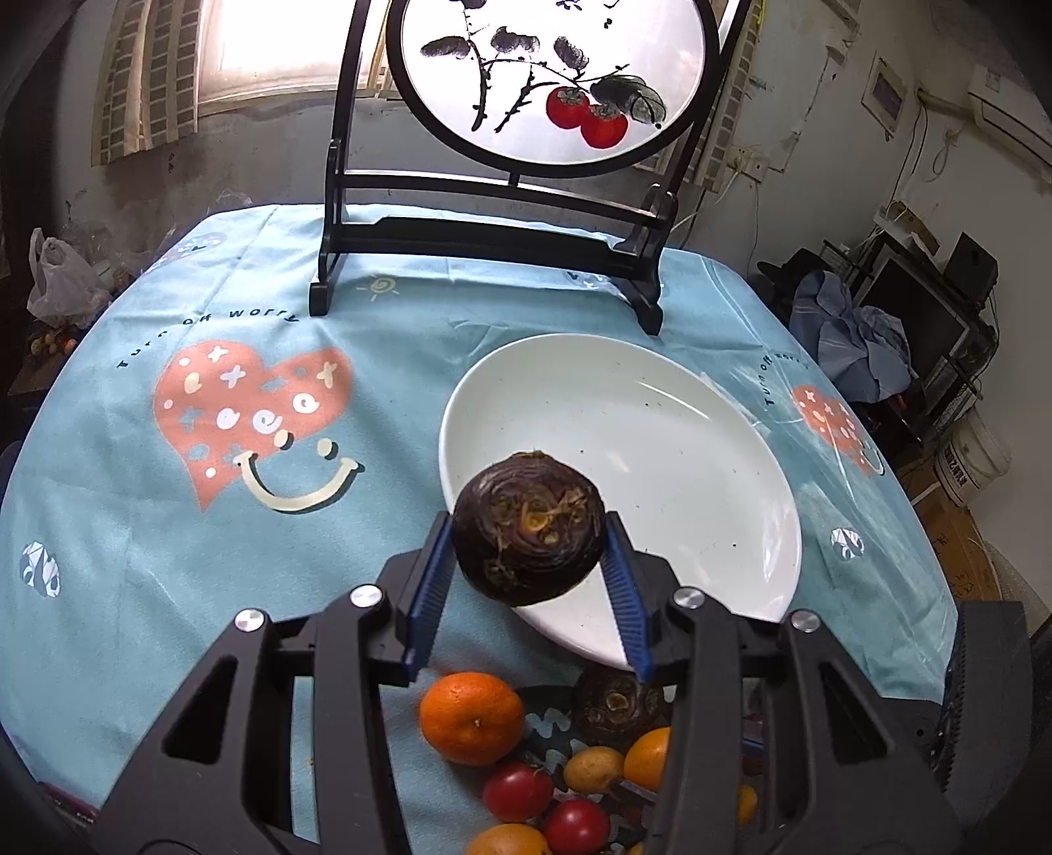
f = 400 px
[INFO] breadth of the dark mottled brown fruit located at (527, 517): 0.044 meters.
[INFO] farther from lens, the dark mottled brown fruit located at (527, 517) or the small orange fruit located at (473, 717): The small orange fruit.
